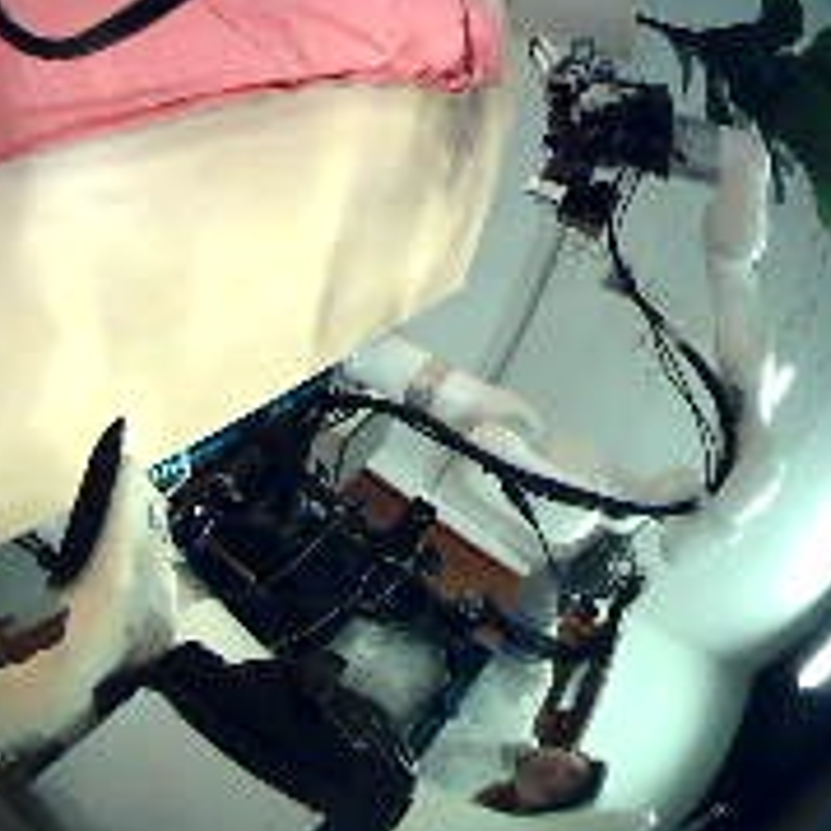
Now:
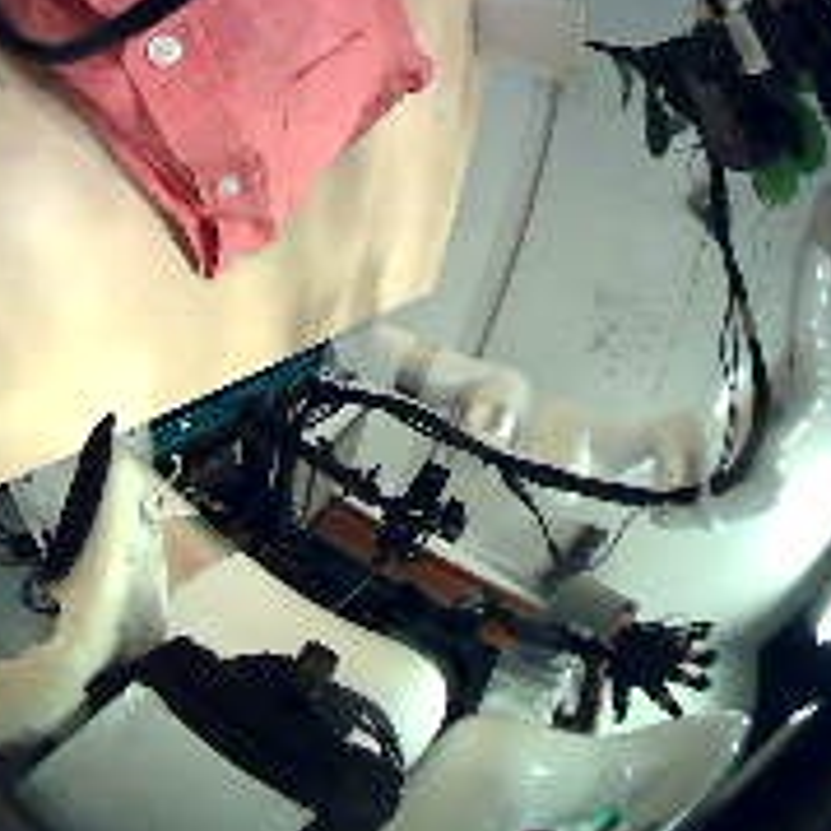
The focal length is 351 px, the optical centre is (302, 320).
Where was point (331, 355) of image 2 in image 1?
[343, 375]
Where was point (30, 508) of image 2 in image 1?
[49, 539]
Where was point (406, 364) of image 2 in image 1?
[417, 381]
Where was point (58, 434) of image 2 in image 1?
[58, 499]
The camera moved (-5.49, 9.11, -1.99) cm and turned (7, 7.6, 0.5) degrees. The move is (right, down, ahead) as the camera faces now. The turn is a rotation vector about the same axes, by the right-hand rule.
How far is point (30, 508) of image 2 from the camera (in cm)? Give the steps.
Match in image 1: (49, 539)
Lens distortion: too large to triangulate
Estimated depth ≈ 21.4 cm
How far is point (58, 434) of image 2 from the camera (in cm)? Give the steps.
Match in image 1: (58, 499)
Lens distortion: too large to triangulate
Estimated depth ≈ 19.4 cm
